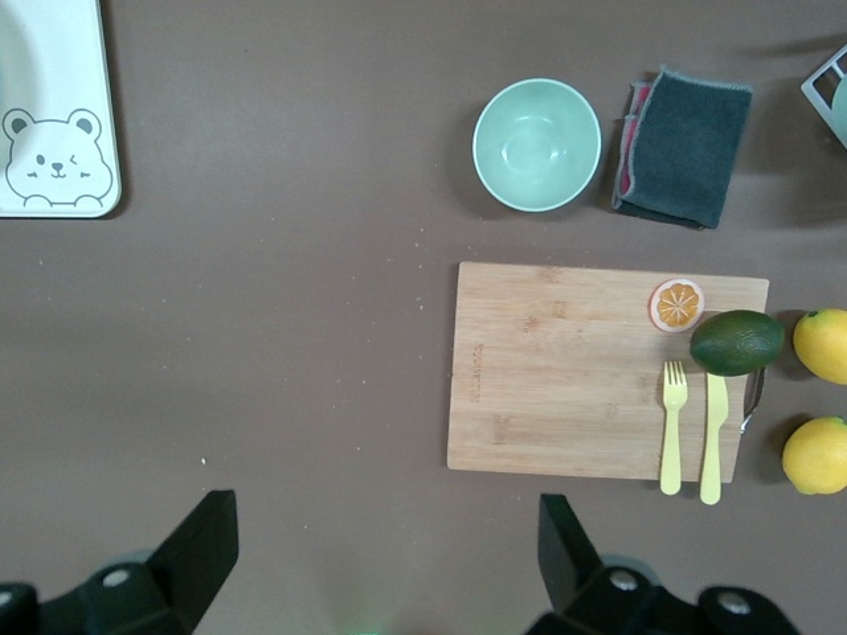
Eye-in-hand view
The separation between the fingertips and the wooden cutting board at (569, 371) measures 431 millimeters.
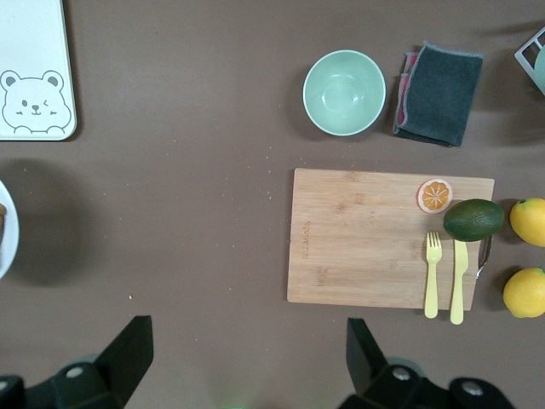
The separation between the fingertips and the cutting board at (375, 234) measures 434 millimeters.
